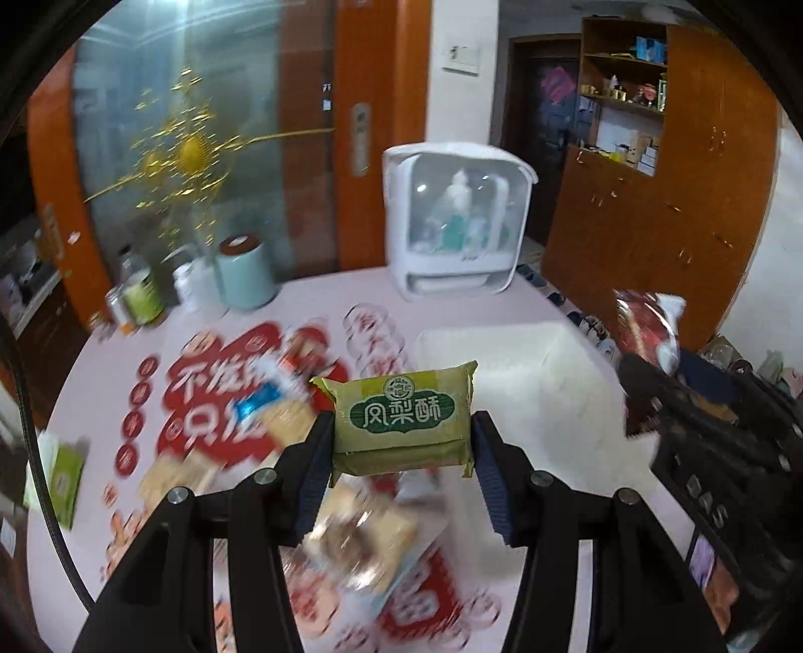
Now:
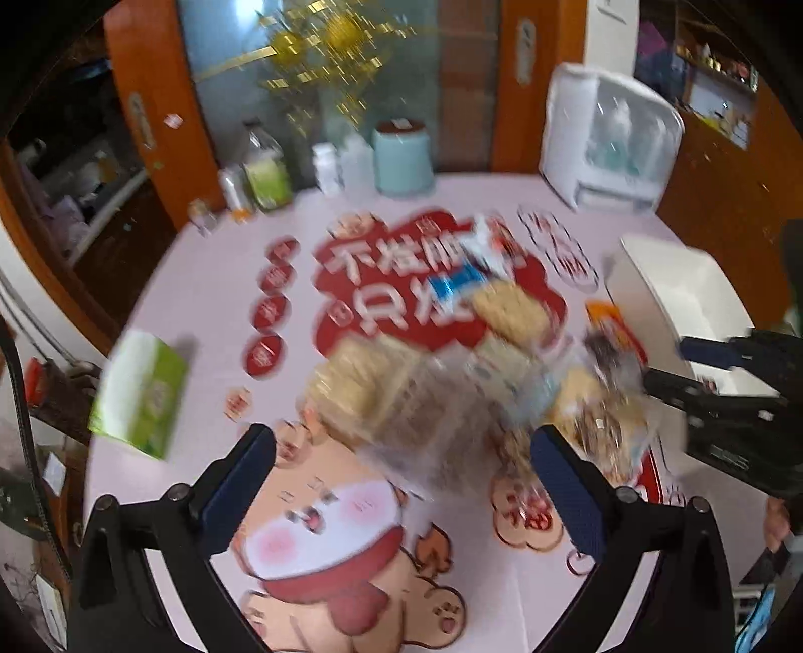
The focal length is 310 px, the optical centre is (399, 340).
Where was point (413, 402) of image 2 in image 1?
hidden
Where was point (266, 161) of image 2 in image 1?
[138, 282]
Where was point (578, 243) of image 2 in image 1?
[402, 338]
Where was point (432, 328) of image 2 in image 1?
[229, 445]
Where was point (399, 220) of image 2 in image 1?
[234, 337]
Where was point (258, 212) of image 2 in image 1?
[138, 325]
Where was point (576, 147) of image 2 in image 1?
[400, 237]
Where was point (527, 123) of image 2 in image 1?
[369, 214]
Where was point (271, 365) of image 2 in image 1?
[129, 468]
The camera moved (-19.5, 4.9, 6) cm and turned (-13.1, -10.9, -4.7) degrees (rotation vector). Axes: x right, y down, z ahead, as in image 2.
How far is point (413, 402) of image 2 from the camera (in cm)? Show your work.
In image 1: hidden, so can't triangulate
Depth ≈ 25.8 cm
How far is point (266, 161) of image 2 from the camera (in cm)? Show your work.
In image 1: (138, 282)
Lens distortion: too large to triangulate
Depth ≈ 44.3 cm
